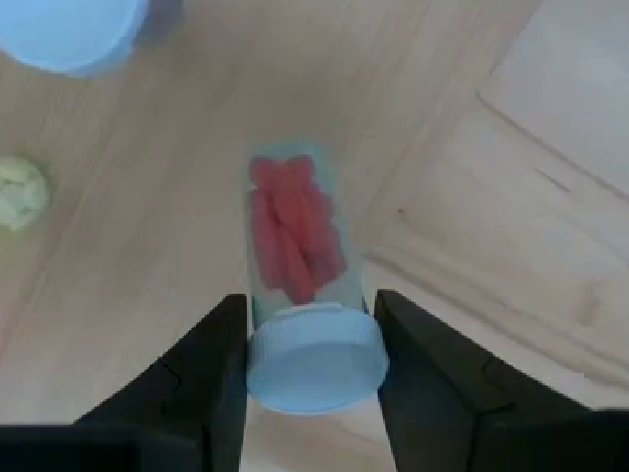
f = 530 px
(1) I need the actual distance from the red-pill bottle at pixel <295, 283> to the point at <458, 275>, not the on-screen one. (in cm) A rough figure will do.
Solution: Going straight from the red-pill bottle at pixel <295, 283> to the point at <458, 275> covers 14 centimetres.
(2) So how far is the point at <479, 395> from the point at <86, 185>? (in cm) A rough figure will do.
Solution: The point at <479, 395> and the point at <86, 185> are 12 centimetres apart.
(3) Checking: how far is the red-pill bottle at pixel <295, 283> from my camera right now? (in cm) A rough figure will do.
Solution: The camera is separated from the red-pill bottle at pixel <295, 283> by 10 centimetres.
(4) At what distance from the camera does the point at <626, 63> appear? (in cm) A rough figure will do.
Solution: The distance between the camera and the point at <626, 63> comes out to 20 centimetres.
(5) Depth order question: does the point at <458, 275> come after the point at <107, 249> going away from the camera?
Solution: Yes.
